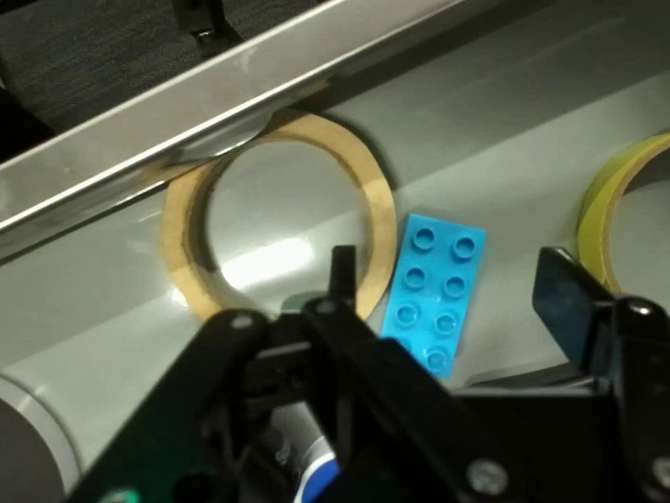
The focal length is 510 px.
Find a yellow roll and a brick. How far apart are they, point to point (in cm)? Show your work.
Yellow roll: pixel (594, 202), depth ≈ 24.3 cm
Brick: pixel (435, 286), depth ≈ 25.4 cm
Offset across the image ≈ 8.4 cm
Depth offset = 25.4 − 24.3 = 1.1 cm
Straight-line distance = √(offset across the image² + depth offset²) = √(8.4² + 1.1²) = 8.5 cm
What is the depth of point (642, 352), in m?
0.10
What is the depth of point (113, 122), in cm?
19.2
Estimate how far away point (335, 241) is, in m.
0.26
